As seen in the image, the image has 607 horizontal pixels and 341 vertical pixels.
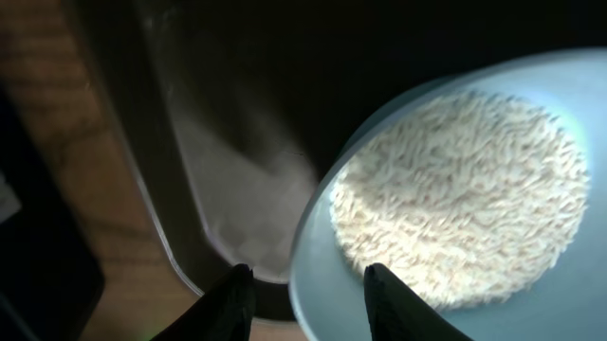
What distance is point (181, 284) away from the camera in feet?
0.52

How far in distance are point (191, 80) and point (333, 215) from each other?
0.07m

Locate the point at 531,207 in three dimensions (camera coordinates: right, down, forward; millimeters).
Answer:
(82, 14, 112)

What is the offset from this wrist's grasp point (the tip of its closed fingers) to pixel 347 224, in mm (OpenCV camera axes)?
(17, -13, 24)

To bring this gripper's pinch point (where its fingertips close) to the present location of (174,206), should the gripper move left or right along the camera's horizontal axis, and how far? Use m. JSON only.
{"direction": "left", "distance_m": 0.055}

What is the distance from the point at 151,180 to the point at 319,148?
0.07 meters

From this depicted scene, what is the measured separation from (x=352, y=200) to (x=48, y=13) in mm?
125

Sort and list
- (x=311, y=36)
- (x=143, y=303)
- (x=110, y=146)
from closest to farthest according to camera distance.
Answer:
(x=311, y=36)
(x=110, y=146)
(x=143, y=303)

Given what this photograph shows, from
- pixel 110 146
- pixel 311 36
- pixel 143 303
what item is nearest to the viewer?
pixel 311 36

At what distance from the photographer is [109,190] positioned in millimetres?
136

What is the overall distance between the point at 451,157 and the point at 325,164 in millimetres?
46

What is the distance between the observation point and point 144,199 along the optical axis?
12.9 cm

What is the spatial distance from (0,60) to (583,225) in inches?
8.85

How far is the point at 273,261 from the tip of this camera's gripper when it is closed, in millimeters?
54

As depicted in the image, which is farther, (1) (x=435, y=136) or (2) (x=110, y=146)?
(2) (x=110, y=146)

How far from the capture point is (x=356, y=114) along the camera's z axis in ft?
0.37

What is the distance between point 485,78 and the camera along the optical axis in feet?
0.30

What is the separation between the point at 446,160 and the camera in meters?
0.11

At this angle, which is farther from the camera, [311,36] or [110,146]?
[110,146]

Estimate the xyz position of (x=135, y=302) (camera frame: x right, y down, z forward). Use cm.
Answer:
(-9.4, 7.2, 16.7)

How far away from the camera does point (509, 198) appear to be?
0.362ft

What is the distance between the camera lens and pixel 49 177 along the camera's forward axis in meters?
0.13

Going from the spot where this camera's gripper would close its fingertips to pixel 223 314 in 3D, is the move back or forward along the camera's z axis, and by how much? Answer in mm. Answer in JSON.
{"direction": "back", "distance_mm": 25}

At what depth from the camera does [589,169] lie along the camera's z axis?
0.11 m

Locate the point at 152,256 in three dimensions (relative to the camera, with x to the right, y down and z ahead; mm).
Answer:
(-76, 42, 151)

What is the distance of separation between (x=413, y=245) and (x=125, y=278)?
144mm
